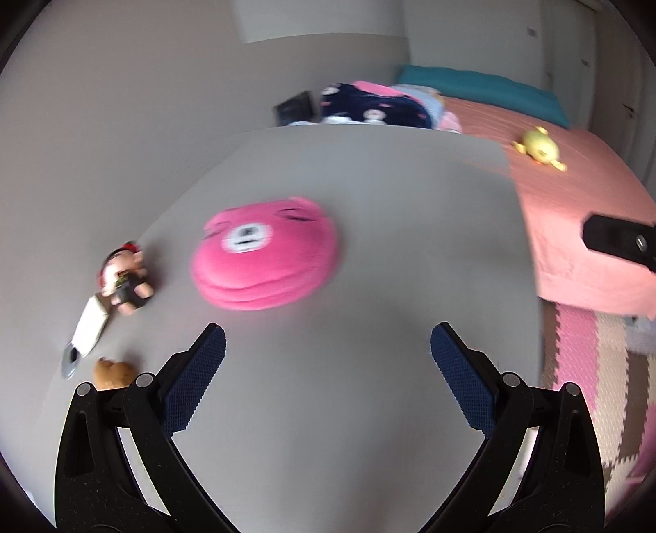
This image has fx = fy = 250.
closest to lens, the spot at pixel (338, 245) or the spot at pixel (268, 264): The spot at pixel (268, 264).
the small doll at (123, 283) z-depth: 18.7 cm.
the pink plush at (265, 254) camera distance: 17.6 cm.
